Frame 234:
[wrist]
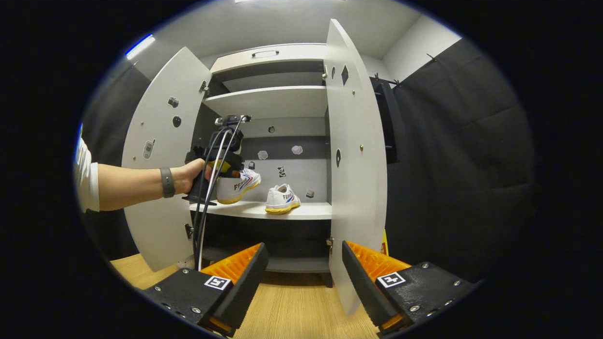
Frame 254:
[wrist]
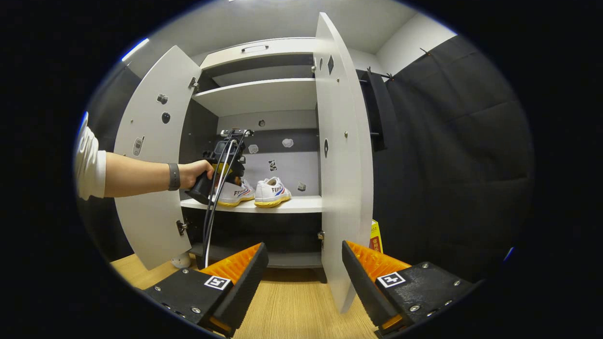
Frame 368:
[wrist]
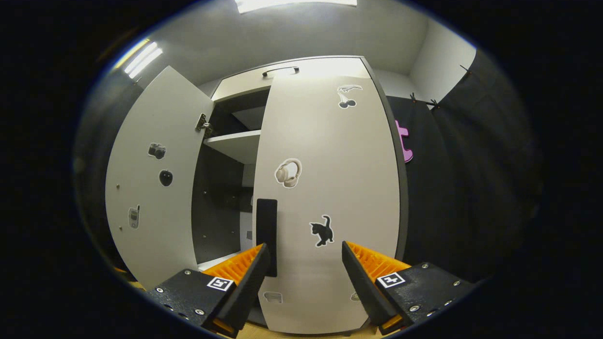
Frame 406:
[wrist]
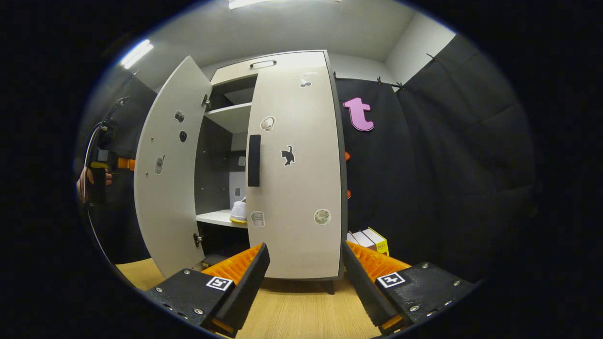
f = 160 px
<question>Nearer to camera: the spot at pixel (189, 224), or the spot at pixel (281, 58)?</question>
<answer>spot at pixel (189, 224)</answer>
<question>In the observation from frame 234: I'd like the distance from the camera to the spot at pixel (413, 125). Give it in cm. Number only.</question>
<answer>76.0</answer>
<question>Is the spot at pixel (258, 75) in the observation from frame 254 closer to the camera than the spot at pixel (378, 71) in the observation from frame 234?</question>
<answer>Yes.</answer>
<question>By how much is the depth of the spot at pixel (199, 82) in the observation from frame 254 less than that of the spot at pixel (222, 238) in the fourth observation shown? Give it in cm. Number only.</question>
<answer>16.3</answer>
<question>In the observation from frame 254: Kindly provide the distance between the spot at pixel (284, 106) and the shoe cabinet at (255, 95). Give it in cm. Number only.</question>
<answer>14.9</answer>
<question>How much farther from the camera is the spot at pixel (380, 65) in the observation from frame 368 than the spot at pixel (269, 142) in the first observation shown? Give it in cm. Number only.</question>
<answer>75.2</answer>
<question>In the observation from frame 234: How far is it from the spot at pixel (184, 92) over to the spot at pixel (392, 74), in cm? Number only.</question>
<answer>221.2</answer>
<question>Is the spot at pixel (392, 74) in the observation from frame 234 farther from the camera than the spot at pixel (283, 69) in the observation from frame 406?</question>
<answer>Yes.</answer>
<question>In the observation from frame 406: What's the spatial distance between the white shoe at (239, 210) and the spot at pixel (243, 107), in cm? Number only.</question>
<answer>39.5</answer>
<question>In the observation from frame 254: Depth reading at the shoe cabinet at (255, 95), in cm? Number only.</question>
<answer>49.1</answer>
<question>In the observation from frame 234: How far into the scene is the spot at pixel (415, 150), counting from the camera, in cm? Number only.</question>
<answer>75.3</answer>
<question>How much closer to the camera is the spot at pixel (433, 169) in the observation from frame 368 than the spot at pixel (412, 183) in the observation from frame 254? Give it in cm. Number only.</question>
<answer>15.3</answer>
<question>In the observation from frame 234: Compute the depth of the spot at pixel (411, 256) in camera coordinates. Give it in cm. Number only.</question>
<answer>61.7</answer>
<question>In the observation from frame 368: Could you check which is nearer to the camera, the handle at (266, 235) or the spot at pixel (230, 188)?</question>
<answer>handle at (266, 235)</answer>
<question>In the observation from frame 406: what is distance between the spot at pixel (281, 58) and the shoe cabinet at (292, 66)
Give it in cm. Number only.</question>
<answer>9.7</answer>
